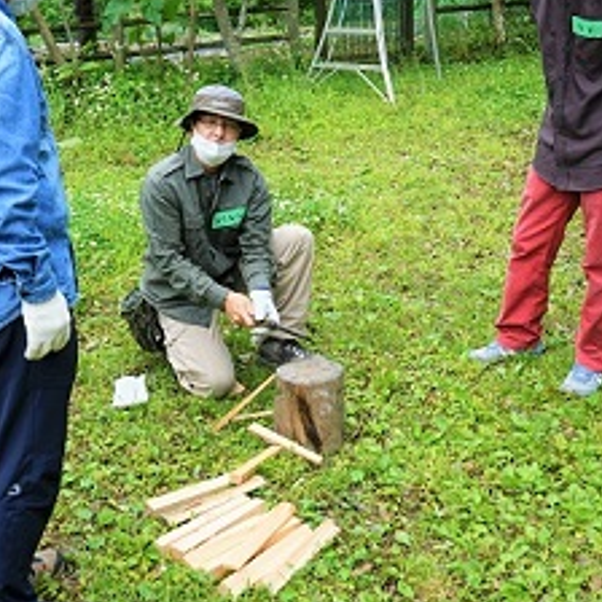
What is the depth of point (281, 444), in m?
3.60
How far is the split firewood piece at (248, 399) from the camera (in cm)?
381.2
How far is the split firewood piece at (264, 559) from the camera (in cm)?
299.8
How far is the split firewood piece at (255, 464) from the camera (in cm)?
349.0
